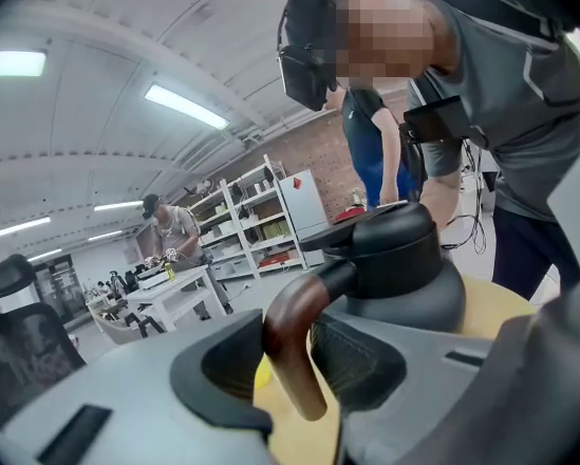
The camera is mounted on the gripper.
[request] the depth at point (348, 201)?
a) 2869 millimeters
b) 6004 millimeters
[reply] a) 2869 millimeters
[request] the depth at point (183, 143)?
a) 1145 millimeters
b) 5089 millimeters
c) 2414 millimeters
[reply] c) 2414 millimeters
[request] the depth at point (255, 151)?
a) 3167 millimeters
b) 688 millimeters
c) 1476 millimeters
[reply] a) 3167 millimeters
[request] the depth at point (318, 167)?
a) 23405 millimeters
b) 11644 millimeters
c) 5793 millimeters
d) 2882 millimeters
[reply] d) 2882 millimeters
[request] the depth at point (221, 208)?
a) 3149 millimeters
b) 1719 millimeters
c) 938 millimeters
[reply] a) 3149 millimeters
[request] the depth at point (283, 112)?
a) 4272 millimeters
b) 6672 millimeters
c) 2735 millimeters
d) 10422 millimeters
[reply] c) 2735 millimeters
